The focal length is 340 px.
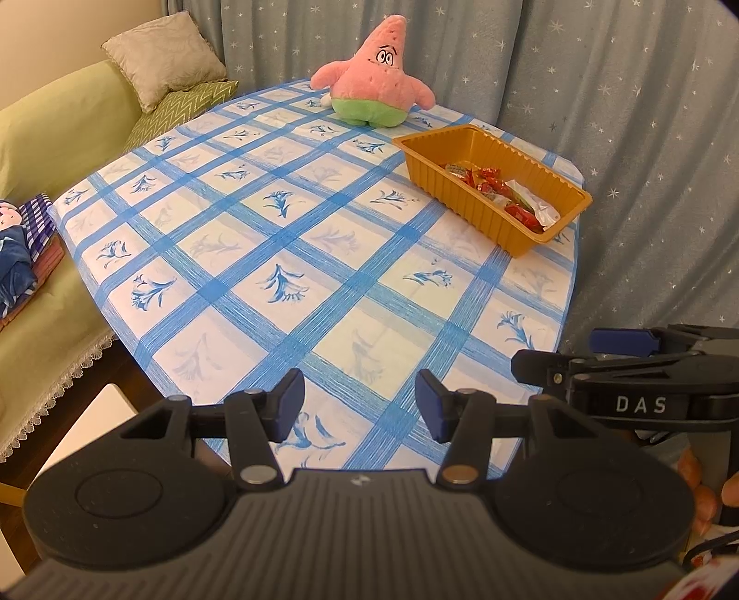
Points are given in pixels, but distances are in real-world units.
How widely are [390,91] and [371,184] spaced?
0.741 ft

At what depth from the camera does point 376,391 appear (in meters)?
0.302

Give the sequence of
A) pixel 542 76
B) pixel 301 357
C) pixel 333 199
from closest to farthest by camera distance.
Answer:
pixel 301 357, pixel 333 199, pixel 542 76

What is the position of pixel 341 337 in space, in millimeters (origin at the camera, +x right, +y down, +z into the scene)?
(-18, 45, 337)

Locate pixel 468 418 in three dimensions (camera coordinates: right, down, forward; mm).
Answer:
(28, 33, 82)

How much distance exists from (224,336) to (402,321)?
0.182 meters

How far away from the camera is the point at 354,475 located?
0.197ft

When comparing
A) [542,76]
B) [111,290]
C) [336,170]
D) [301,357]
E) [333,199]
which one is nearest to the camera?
[301,357]

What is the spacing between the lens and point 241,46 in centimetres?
109.4

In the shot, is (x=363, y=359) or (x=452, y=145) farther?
(x=452, y=145)

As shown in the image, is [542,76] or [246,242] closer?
[246,242]

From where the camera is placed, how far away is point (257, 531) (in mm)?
44

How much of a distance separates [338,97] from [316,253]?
0.397 meters

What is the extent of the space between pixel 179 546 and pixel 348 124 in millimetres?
740

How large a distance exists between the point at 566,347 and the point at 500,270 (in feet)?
3.178

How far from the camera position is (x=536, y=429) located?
7.1 cm

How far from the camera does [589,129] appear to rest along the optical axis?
2.162 ft

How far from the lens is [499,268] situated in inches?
16.62

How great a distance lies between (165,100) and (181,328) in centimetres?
117.3

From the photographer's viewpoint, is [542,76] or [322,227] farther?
[542,76]

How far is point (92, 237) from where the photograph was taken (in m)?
0.400

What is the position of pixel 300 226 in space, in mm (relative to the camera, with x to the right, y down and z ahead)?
(-77, -86, 442)

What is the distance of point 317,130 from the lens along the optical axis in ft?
2.078
